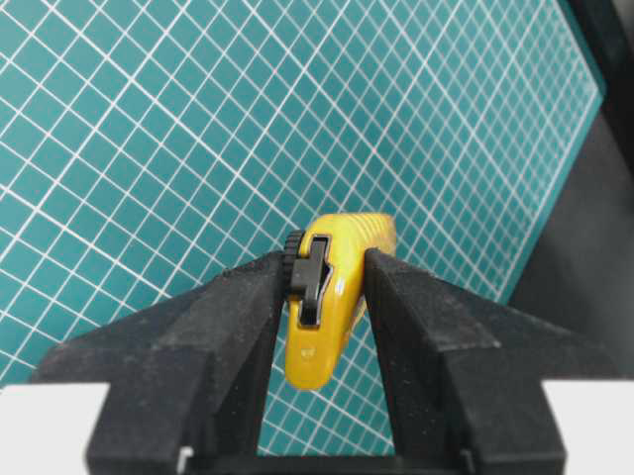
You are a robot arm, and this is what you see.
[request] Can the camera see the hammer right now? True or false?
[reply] false
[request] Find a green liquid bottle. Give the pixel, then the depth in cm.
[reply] I can't see the green liquid bottle here.
